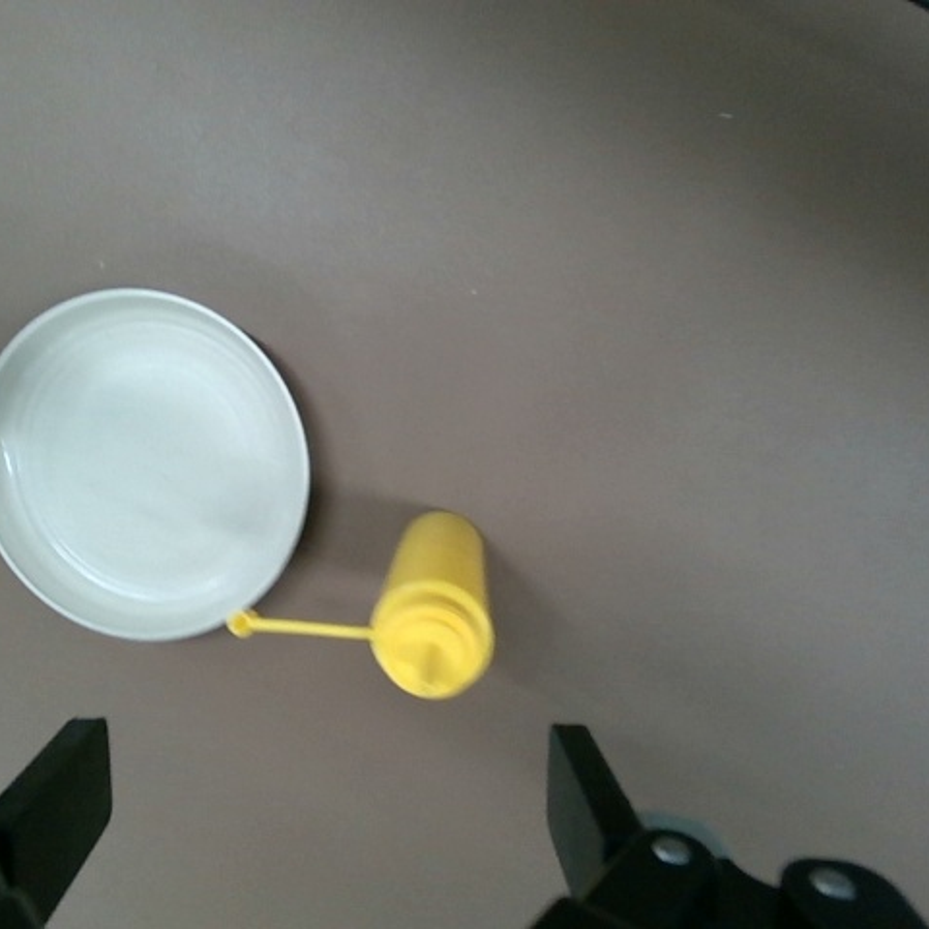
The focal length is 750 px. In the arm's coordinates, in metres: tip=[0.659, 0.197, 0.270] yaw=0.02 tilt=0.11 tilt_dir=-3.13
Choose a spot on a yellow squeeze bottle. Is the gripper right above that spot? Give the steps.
Yellow squeeze bottle: at (434, 600)
Going straight down, the gripper lands at: (407, 540)
Gap right in the image ~ 0.017 m
Gap up in the image ~ -0.007 m
Image right, in the arm's axes = (cos(yaw), sin(yaw)) = (cos(0.02), sin(0.02)) = (1.000, 0.020)
Image up, in the arm's axes = (-sin(yaw), cos(yaw)) = (-0.020, 1.000)
Move = gap right * image right + gap up * image up = 0.017 * (1.000, 0.020) + (-0.007) * (-0.020, 1.000) = (0.017, -0.007) m
New position = tip + move = (0.659, 0.197) + (0.017, -0.007) = (0.676, 0.190) m
Distance to move = sqrt(0.017**2 + (-0.007)**2) = 0.018 m
Lined up (within 0.02 m)? 0.018 < 0.02, so yes
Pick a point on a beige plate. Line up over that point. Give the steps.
Beige plate: at (140, 459)
Going straight down, the gripper lands at: (407, 540)
Gap right in the image ~ -0.160 m
Gap up in the image ~ 0.033 m
Image right, in the arm's axes = (cos(yaw), sin(yaw)) = (cos(0.02), sin(0.02)) = (1.000, 0.020)
Image up, in the arm's axes = (-sin(yaw), cos(yaw)) = (-0.020, 1.000)
Move = gap right * image right + gap up * image up = -0.160 * (1.000, 0.020) + 0.033 * (-0.020, 1.000) = (-0.161, 0.030) m
New position = tip + move = (0.659, 0.197) + (-0.161, 0.030) = (0.498, 0.227) m
Distance to move = sqrt((-0.161)**2 + 0.030**2) = 0.164 m
Lined up before moving (within 0.02 m)? 0.164 >= 0.02, so no
